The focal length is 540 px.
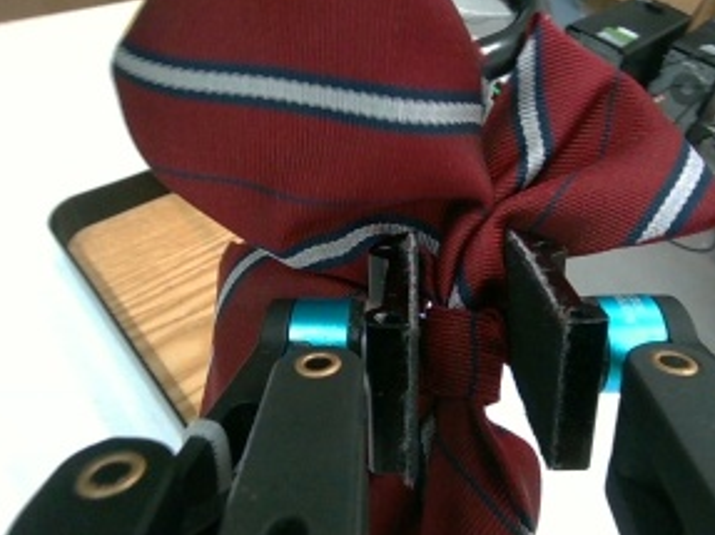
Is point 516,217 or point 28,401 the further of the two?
point 28,401

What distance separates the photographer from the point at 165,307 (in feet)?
0.882

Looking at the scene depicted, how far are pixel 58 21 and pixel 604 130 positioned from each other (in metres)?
0.544

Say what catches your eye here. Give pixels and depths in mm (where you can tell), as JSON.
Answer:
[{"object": "black tray", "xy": [90, 215], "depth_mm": 294}, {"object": "dark red striped bow tie", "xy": [377, 135]}]

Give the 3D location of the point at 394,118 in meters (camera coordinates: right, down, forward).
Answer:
(0.006, -0.024, 0.088)

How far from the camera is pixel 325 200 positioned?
0.313 feet

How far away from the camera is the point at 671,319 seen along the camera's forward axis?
0.076 metres

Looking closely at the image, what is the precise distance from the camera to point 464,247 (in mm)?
101

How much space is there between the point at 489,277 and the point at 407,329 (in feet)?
0.095

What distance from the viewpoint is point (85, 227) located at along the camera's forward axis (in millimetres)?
295

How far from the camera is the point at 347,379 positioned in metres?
0.065

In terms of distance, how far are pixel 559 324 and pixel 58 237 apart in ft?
0.857

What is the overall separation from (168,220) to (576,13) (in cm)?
244.6

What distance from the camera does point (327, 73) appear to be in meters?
0.087

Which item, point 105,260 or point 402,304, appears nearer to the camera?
point 402,304

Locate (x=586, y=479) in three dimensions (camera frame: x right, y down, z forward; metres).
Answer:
(0.102, 0.094, 0.233)

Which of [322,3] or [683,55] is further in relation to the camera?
[683,55]

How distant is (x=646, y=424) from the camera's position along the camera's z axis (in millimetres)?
60
